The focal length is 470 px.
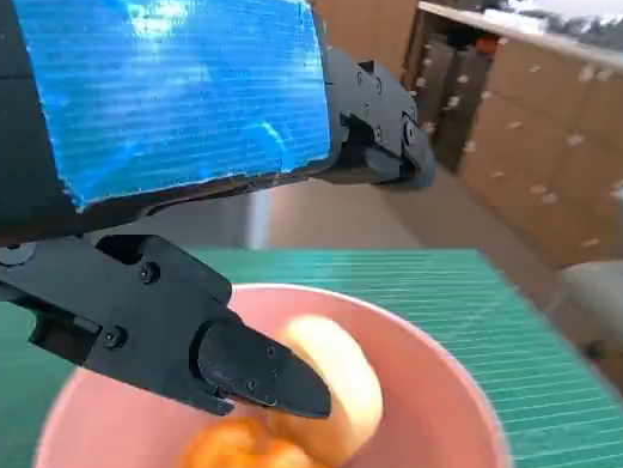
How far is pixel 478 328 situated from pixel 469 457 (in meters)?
0.226

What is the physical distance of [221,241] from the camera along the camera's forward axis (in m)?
1.235

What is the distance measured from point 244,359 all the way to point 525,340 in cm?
38.2

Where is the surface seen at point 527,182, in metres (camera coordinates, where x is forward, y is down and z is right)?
(1.920, -0.215, 0.903)

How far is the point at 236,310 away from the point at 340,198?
1.807m

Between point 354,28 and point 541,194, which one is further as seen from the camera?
point 354,28

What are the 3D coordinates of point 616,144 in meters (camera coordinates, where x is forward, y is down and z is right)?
(1.549, -0.306, 1.037)

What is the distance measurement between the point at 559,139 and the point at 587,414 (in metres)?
1.684

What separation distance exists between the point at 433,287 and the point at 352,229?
4.468 ft

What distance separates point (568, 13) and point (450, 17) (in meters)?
0.595

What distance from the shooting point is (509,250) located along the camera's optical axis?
1.857 m

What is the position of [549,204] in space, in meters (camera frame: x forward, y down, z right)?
(1.812, -0.118, 0.940)

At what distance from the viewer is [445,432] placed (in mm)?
234

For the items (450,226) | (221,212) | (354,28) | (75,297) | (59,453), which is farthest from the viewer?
(354,28)

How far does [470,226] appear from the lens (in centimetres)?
199.3

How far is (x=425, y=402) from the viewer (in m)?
0.249

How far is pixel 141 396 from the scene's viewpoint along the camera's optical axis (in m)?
0.231

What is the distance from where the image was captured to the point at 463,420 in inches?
8.91

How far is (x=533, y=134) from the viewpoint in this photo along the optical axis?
1.890 meters

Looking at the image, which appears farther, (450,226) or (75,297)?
(450,226)

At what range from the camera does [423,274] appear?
0.493 metres

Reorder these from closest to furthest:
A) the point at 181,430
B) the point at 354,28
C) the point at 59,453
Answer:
the point at 59,453 → the point at 181,430 → the point at 354,28

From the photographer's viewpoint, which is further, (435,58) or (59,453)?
(435,58)
